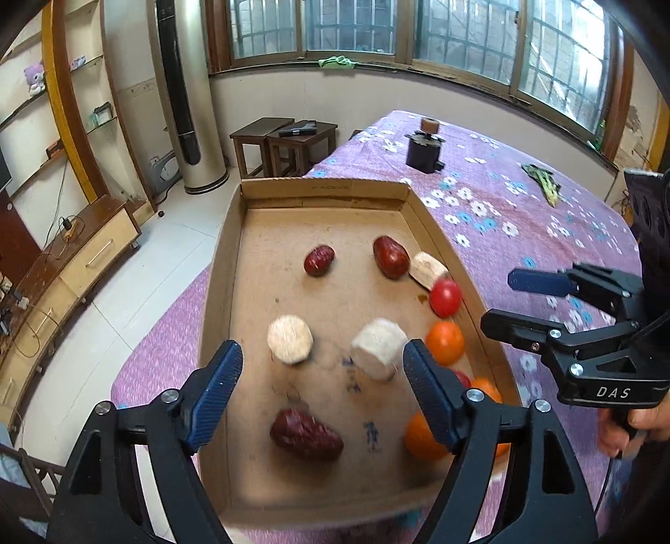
Roughly how long would you say the larger red date is?
1.7 inches
Determine whether the cardboard tray or the dark jar is closer to the camera.
the cardboard tray
Estimate the distance between the camera and the red tomato.
7.8 inches
How wide is the larger red date, so I know how far to open the claw?
1.2 inches
Based on this photo, what's the distance between the cardboard tray at (x=217, y=293) and the larger red date at (x=391, y=257)?
5.8 inches
What depth would a depth sensor at the camera report for the larger red date?
8.7 inches
